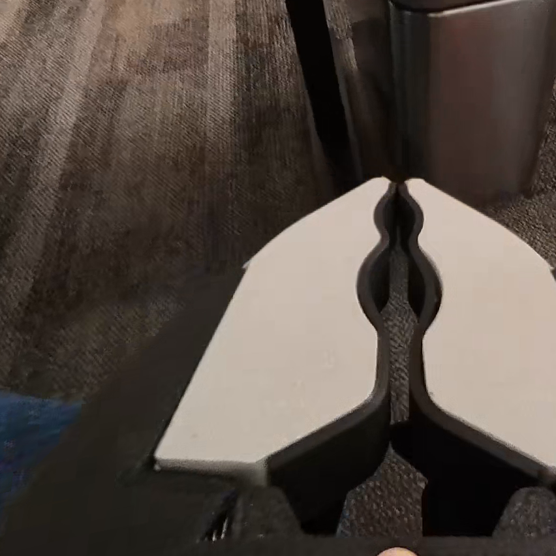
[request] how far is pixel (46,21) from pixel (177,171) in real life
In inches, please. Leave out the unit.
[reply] 26.4
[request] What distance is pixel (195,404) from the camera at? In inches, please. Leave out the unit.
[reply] 3.1
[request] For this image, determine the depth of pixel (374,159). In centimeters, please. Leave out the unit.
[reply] 85.9
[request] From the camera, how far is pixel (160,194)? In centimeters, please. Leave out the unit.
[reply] 93.3
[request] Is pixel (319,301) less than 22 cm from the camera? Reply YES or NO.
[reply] YES.
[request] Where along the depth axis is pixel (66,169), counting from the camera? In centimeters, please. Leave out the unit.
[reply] 102.0
